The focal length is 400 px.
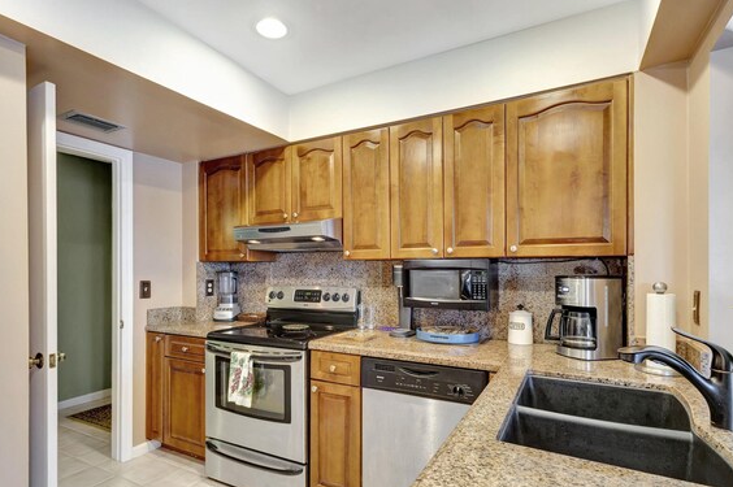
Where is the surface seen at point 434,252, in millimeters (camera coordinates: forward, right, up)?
(2236, 374, -52)

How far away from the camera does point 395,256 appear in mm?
2357

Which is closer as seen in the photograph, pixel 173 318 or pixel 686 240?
pixel 686 240

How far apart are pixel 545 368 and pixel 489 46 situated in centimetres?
159

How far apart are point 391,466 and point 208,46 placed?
2.33 m

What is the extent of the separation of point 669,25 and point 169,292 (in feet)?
10.7

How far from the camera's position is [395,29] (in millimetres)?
1990

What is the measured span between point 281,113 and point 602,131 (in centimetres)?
184

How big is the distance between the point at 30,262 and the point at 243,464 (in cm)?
154

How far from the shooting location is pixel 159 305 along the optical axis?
2.98 meters

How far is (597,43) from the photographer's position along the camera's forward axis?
6.18ft

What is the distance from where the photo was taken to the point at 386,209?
7.80 ft

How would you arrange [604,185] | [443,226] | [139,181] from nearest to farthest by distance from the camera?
[604,185], [443,226], [139,181]

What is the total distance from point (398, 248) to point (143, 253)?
190cm

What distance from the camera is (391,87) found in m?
2.37

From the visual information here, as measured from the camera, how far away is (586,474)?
31.0 inches

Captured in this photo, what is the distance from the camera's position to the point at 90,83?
183cm

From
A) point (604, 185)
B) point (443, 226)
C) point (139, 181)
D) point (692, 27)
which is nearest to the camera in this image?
point (692, 27)

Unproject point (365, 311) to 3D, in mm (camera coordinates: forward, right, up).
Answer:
(2709, -8, -460)

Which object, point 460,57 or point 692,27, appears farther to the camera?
point 460,57

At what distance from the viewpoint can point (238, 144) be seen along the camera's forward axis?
9.00 ft

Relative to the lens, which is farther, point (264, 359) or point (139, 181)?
point (139, 181)

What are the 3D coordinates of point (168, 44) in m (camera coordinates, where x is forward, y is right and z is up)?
(1.89, -0.93, 0.93)
